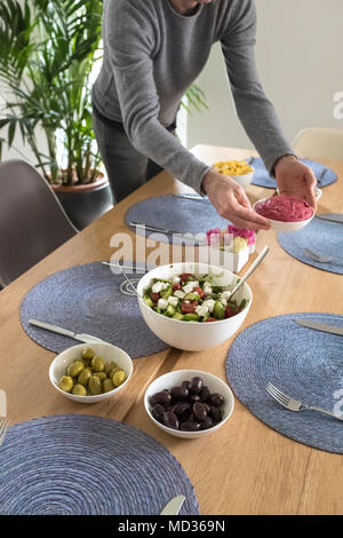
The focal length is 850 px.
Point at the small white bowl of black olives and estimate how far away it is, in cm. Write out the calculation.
Location: (189, 403)
Opposite edges: (144, 402), (233, 404)
Apparent size = √((233 − 144)² + (404 − 402)²) = 89 px
Physical size ≈ 16.6 cm
Distance = focal length × physical size ÷ apparent size = 850 × 16.6 ÷ 89 = 158.5 cm
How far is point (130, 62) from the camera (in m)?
2.192
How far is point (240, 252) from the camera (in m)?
2.075
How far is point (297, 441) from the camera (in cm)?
154.5
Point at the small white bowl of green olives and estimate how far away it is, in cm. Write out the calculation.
Location: (90, 372)
Opposite edges: (49, 377), (133, 366)
Apparent size = √((133 − 49)² + (377 − 366)²) = 85 px
Physical size ≈ 16.5 cm
Distance = focal length × physical size ÷ apparent size = 850 × 16.5 ÷ 85 = 165.0 cm
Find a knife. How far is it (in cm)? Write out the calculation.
Location: (65, 332)
Opposite edges: (29, 321), (105, 342)
Apparent size = √((105 − 29)² + (342 − 321)²) = 79 px
Physical size ≈ 16.8 cm
Distance = focal length × physical size ÷ apparent size = 850 × 16.8 ÷ 79 = 180.8 cm
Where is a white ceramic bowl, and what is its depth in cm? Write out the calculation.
Location: (192, 329)
Opposite edges: (140, 303), (245, 317)
Apparent size = √((245 − 140)² + (317 − 303)²) = 106 px
Physical size ≈ 21.3 cm
Distance = focal length × physical size ÷ apparent size = 850 × 21.3 ÷ 106 = 170.8 cm
